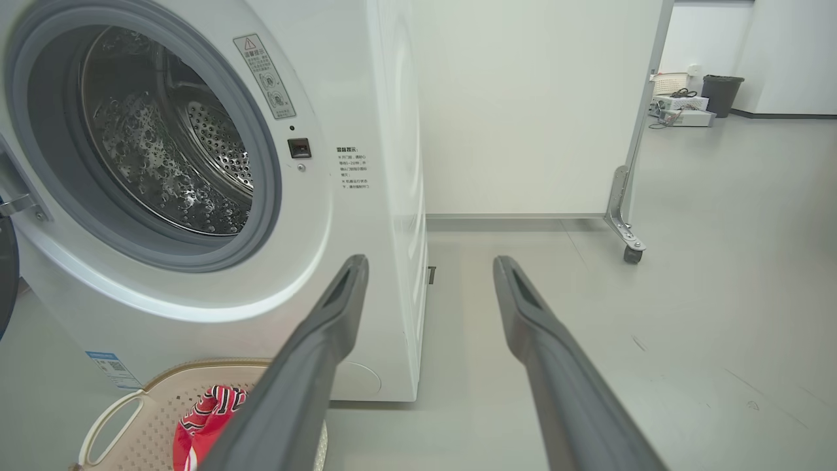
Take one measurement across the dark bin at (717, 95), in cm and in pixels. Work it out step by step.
True size ≈ 23.5 cm
Endpoints: (701, 93), (734, 98)
Size in pixels = √((734 - 701)² + (98 - 93)²) = 33 px
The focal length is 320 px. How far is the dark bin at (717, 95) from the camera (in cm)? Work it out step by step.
Depth = focal length · true size / size in pixels = 320 · 23.5 / 33 = 227.9 cm
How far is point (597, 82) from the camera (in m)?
0.75
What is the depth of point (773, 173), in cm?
130.6
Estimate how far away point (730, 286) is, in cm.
71.4
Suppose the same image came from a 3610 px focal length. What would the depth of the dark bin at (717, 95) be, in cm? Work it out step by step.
Depth = focal length · true size / size in pixels = 3610 · 23.5 / 33 = 2570.8 cm
